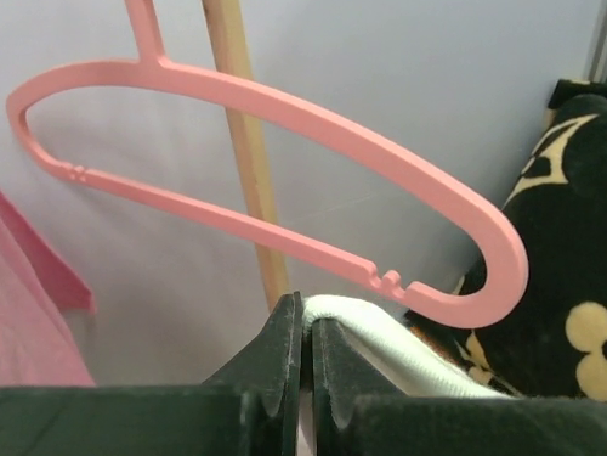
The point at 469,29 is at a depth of 55.4 cm.
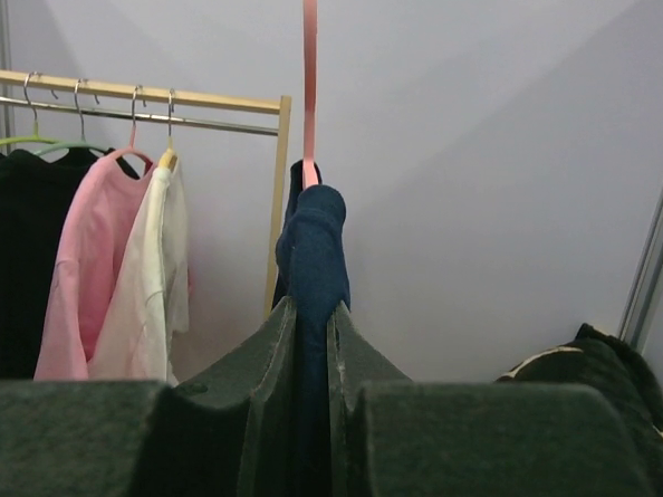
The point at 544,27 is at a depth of 62.6 cm.
